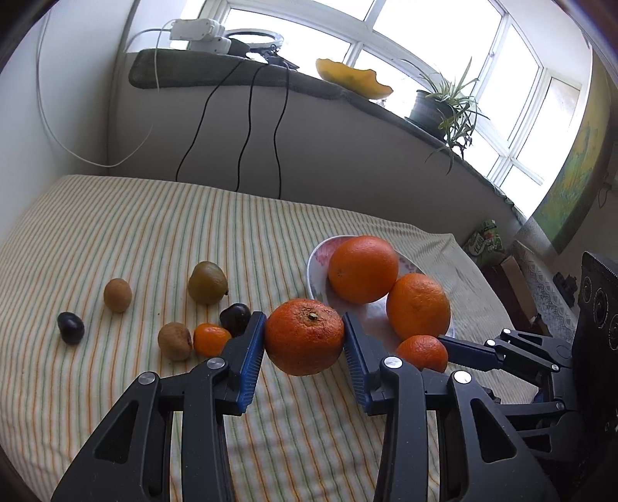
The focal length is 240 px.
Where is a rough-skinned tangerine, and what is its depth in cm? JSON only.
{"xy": [304, 341], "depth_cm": 9.4}
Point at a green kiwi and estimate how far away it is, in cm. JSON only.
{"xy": [207, 282], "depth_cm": 17.1}
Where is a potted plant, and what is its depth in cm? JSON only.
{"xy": [443, 104], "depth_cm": 41.9}
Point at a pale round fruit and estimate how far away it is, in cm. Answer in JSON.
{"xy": [117, 294], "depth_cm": 13.6}
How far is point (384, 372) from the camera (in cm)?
7.4
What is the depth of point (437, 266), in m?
0.381
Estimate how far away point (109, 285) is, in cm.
13.5
